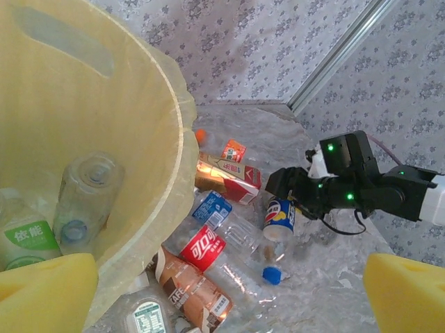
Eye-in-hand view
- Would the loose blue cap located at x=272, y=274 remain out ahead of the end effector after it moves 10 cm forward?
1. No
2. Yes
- 2.
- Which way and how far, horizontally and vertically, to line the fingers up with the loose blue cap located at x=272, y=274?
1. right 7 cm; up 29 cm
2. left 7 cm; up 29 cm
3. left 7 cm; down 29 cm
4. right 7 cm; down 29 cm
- 4.
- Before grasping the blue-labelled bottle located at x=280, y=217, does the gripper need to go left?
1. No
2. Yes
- 1.
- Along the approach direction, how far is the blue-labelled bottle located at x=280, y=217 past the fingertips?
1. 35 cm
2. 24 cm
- 1.
